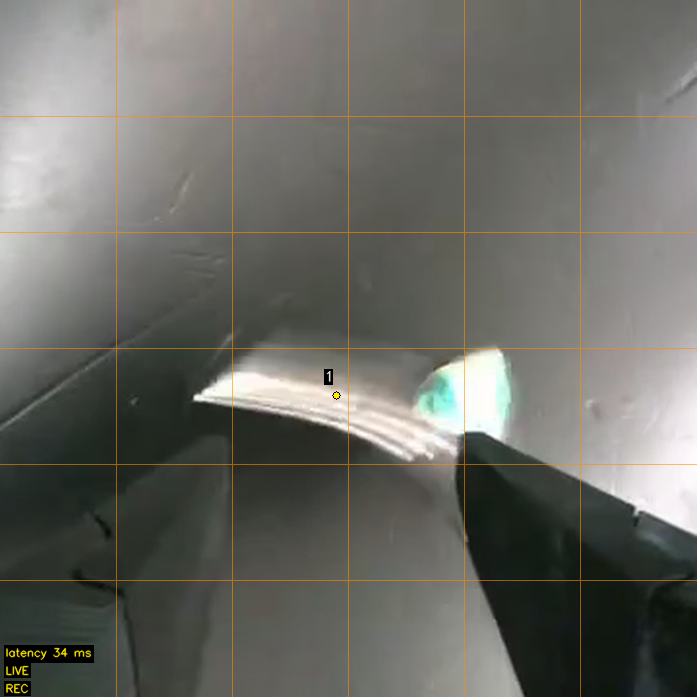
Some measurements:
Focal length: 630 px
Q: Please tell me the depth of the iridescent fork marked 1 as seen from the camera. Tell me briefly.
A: Roughly 11.9 centimeters from the viewpoint.
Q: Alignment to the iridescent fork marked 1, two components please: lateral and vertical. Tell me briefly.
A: I'd say 0.1 centimeters to the left and 0.7 centimeters up.
